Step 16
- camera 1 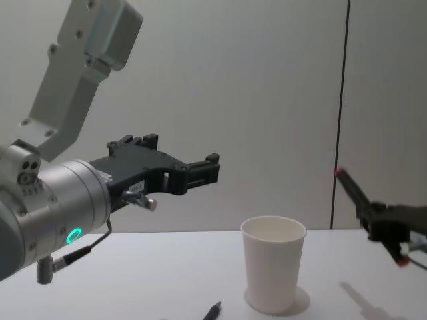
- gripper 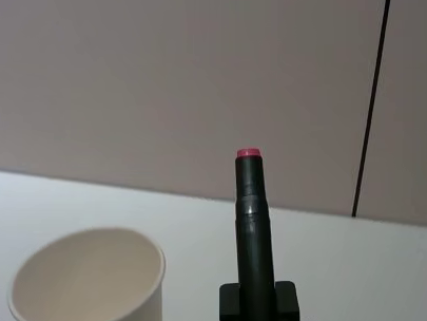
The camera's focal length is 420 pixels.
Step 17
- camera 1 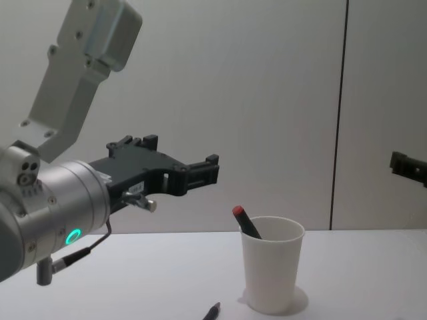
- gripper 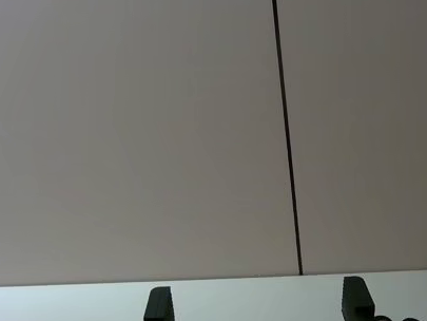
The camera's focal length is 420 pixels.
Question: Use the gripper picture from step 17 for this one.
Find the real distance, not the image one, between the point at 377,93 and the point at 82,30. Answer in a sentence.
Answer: The point at 377,93 and the point at 82,30 sit about 32.2cm from each other.

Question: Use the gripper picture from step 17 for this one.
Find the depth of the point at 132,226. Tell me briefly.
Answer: Measured from the camera, the point at 132,226 is 55.2cm away.

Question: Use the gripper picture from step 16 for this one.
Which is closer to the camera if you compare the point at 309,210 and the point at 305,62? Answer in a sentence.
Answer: Between the point at 309,210 and the point at 305,62, the one closer to the camera is the point at 305,62.

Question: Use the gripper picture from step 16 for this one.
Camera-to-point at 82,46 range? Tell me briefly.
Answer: The scene depth at the point at 82,46 is 47.4cm.

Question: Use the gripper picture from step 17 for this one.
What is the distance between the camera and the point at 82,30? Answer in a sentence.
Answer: Along the camera's viewing axis, the point at 82,30 is 46.3cm out.

